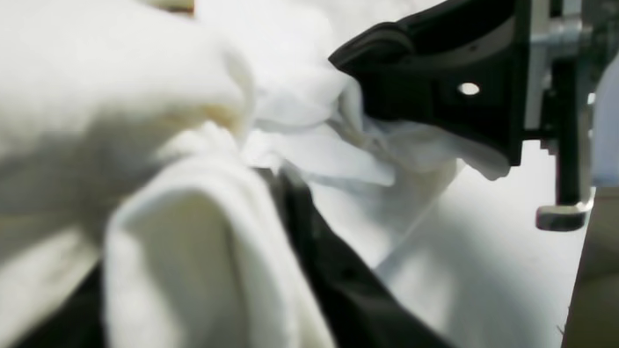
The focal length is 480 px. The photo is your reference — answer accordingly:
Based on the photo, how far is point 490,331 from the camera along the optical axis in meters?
0.26

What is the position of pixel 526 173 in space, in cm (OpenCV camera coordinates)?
(14.5, 0.1, 35.2)

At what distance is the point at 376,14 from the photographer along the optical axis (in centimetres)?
26.5

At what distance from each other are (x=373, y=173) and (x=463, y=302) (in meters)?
0.09

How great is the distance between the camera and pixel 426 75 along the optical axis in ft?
0.67

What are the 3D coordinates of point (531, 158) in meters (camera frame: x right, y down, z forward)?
(0.153, -0.009, 0.366)

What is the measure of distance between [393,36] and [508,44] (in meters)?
0.05

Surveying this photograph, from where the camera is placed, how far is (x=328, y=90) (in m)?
0.20

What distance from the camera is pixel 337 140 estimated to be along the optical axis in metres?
0.22

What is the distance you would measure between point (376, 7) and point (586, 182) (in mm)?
143

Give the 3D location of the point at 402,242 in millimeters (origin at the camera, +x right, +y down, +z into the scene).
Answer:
(45, 35, 244)

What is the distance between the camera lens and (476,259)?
0.912 feet

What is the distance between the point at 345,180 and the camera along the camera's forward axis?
222 mm

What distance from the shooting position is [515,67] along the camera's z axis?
0.19 metres

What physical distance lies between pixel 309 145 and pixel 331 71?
0.104 ft

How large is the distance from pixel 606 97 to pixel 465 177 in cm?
14.5

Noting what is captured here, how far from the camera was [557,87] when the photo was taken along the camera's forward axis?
18.6 centimetres

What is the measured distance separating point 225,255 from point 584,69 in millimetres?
147
